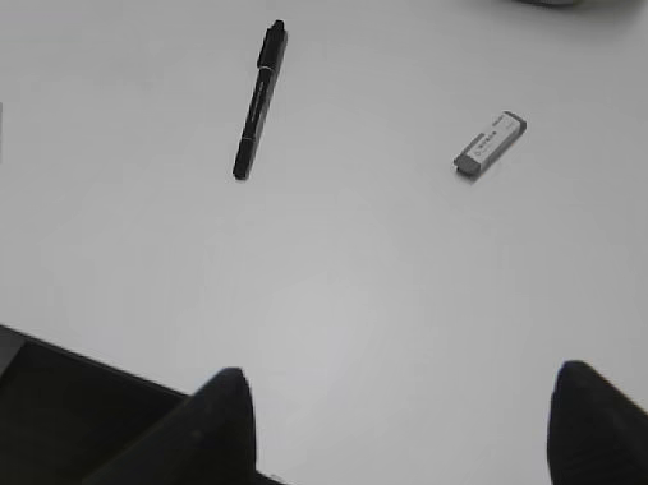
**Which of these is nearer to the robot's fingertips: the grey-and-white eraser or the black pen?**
the grey-and-white eraser

